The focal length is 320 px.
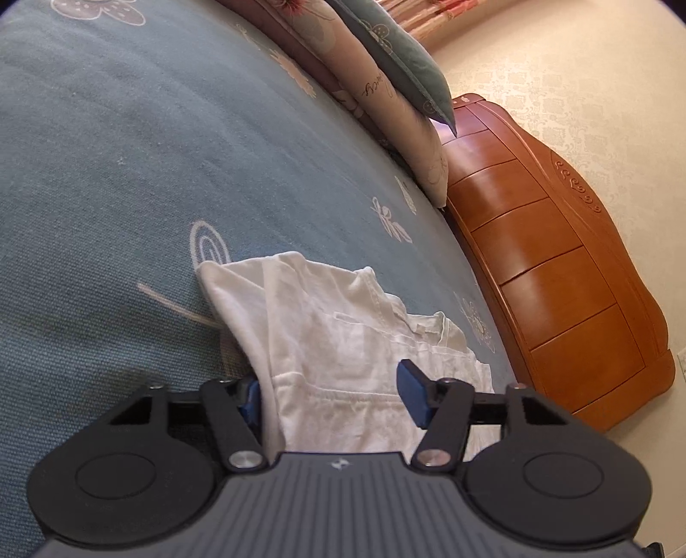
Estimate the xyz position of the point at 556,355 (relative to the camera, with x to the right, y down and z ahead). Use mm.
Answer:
(711, 214, 862)

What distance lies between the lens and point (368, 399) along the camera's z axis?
18.8 cm

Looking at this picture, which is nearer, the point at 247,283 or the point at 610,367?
the point at 247,283

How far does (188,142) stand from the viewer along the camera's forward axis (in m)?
0.182

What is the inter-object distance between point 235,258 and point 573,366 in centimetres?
107.1

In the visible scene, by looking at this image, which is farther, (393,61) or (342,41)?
(393,61)

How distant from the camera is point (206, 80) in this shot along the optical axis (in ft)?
0.793

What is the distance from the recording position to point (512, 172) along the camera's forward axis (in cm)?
119.3

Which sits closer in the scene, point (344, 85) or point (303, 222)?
point (303, 222)

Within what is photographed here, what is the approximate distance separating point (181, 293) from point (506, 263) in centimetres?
116.5

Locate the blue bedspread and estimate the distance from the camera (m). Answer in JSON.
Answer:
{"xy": [128, 172], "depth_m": 0.130}

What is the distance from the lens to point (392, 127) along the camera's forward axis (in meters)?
0.869

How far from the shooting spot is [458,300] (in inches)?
25.96

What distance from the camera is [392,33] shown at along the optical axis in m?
0.722

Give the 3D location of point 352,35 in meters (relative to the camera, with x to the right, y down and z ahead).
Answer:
(0.034, -0.668, 0.645)

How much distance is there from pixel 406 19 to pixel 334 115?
1954 millimetres

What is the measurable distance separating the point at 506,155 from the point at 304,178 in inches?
52.48

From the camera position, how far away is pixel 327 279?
0.240 metres
